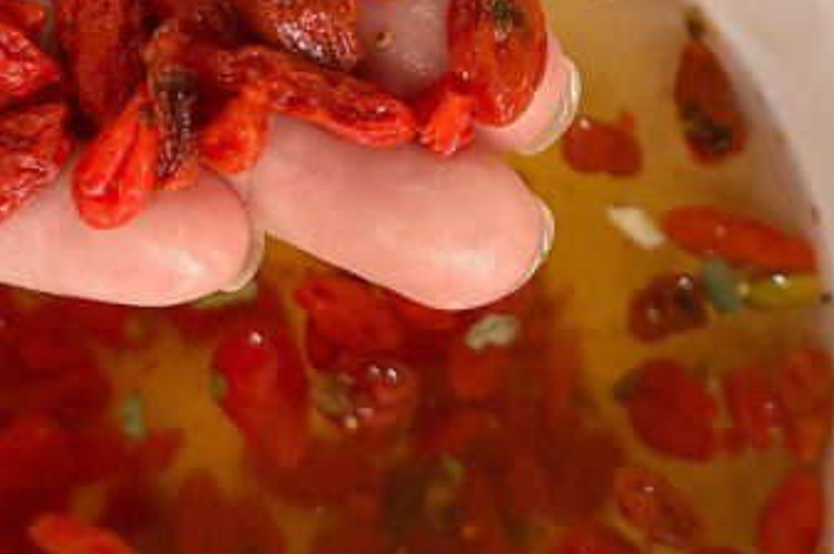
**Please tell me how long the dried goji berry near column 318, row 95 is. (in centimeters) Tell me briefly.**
Looks like 2.1 cm.

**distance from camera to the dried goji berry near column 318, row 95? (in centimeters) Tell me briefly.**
Estimated at 26.3 cm.

